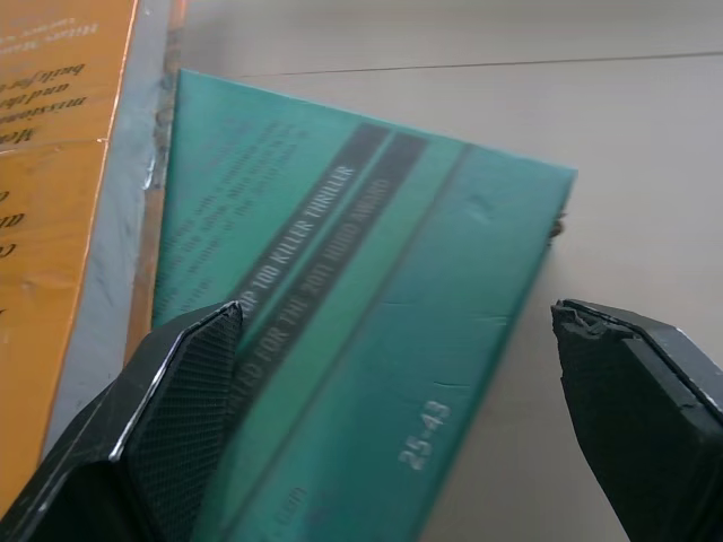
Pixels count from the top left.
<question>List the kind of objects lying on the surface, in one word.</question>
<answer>Books</answer>
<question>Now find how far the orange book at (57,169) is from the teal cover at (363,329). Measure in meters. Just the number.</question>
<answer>0.088</answer>
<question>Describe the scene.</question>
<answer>A teal book with dark bands and white lettering lies on a pale surface, between two black gripper fingers. To its left is part of an orange cover with dark and white text, appearing upside down. The picture is slightly blurry.</answer>
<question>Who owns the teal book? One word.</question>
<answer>Unknown</answer>
